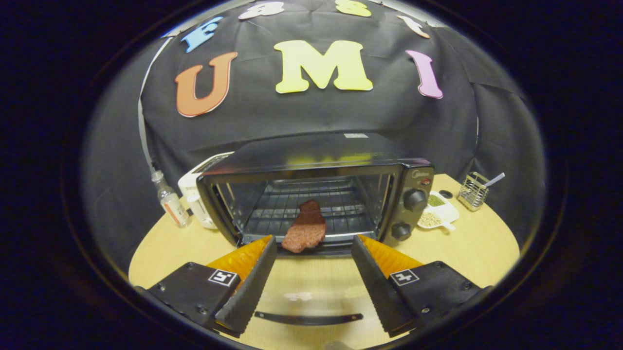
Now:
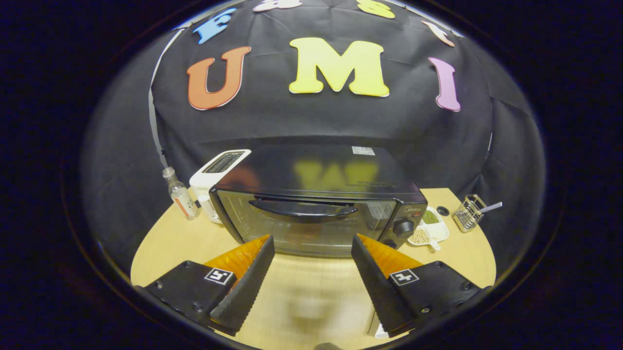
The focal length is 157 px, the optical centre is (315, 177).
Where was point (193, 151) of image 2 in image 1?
[182, 160]
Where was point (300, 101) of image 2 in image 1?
[287, 101]
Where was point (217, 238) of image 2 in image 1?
[210, 245]
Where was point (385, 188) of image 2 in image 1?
[386, 156]
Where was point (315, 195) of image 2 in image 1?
[311, 167]
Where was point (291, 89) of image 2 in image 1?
[278, 90]
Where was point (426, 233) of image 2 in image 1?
[435, 216]
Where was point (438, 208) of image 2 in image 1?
[440, 191]
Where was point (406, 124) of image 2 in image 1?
[393, 115]
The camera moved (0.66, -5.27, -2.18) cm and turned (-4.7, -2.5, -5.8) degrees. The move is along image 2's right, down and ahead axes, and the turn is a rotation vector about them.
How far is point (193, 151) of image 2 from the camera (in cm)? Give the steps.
In image 1: (182, 160)
Lens distortion: too large to triangulate
Depth ≈ 52.0 cm
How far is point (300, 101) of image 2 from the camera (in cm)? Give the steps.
In image 1: (287, 101)
Lens distortion: too large to triangulate
Depth ≈ 46.8 cm
